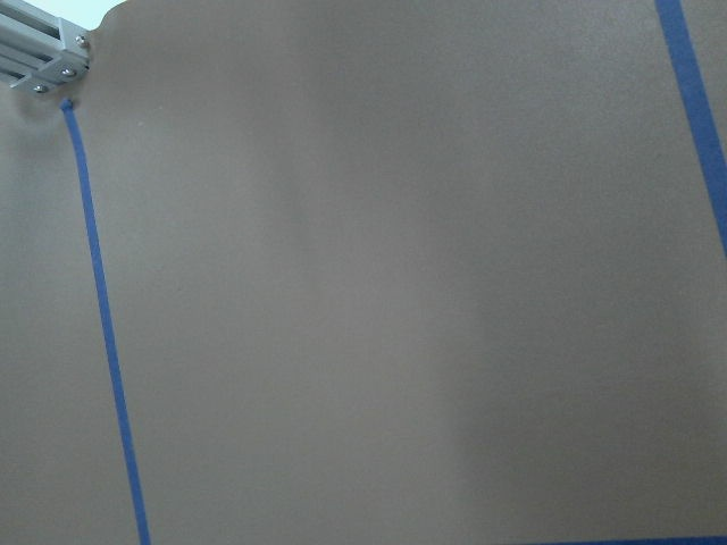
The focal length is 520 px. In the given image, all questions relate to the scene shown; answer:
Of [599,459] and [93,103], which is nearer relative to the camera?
[599,459]

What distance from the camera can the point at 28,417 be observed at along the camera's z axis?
42.9 centimetres

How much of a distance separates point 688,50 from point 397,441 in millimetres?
251

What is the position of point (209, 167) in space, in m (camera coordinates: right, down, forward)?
(-0.106, -0.071, 0.360)

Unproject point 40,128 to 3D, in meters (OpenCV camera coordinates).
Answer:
(-0.265, -0.116, 0.427)

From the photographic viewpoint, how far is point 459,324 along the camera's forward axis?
0.291 meters

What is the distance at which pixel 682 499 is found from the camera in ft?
0.812

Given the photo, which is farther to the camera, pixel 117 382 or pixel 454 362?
pixel 117 382

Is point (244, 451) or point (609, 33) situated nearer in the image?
point (609, 33)

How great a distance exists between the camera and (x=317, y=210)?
32.6cm

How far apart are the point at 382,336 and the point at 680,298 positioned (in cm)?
15.4

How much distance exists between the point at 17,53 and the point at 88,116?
59 mm

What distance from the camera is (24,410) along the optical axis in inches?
16.96

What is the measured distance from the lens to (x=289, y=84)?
13.20 inches

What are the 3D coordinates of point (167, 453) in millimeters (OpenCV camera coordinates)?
(-139, 129, 370)

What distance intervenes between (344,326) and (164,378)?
0.148 metres

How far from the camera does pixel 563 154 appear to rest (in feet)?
0.886

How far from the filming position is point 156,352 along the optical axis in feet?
1.234

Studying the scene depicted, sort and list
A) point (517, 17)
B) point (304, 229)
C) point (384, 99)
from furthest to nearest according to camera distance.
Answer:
point (304, 229) → point (384, 99) → point (517, 17)

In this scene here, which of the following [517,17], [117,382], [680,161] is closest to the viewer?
[680,161]

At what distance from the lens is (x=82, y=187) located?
0.408 m

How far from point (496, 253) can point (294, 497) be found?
197 mm
